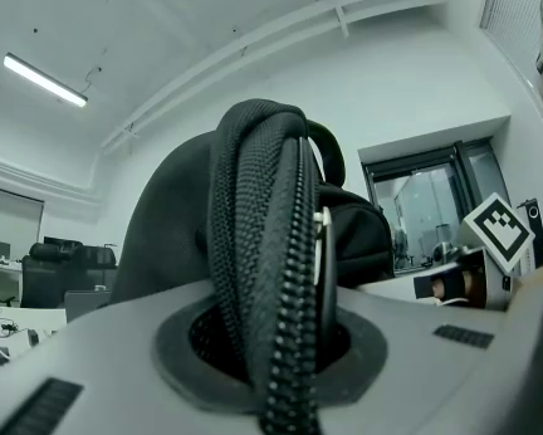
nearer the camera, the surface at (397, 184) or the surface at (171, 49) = the surface at (397, 184)
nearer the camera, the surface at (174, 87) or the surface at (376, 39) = the surface at (376, 39)
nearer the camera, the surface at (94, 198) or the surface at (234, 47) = the surface at (234, 47)
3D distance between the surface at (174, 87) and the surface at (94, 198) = 8 ft
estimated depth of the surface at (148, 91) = 6 ft
